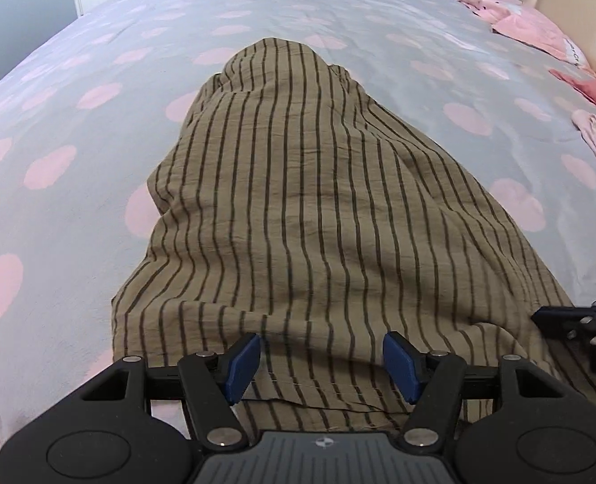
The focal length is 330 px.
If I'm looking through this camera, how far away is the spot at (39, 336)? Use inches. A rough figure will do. 7 inches
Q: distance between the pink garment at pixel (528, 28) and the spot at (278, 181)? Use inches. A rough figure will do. 46 inches
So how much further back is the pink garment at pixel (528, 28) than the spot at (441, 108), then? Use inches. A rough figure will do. 15 inches
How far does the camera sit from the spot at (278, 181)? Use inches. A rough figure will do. 8 inches
